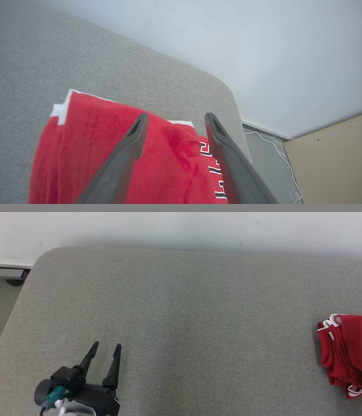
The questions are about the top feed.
Q1. What depth does the camera see the spot at <130, 9> at?
A: 36.9 centimeters
B: 23.7 centimeters
A1. A

Q2. Tell me the distance from the viewpoint to the spot at <284, 10>.
A: 21.9 centimeters
B: 35.8 centimeters
A2. B

Q3. Guess how far the spot at <219, 15> is from the lens.
A: 37.7 centimeters
B: 20.1 centimeters
C: 10.7 centimeters
D: 5.7 centimeters
A3. A

Q4. If you stretched a string from the spot at <130, 9> straight to the spot at <284, 10>, how long would it be?
A: 40.5 centimeters
B: 82.5 centimeters
A4. A

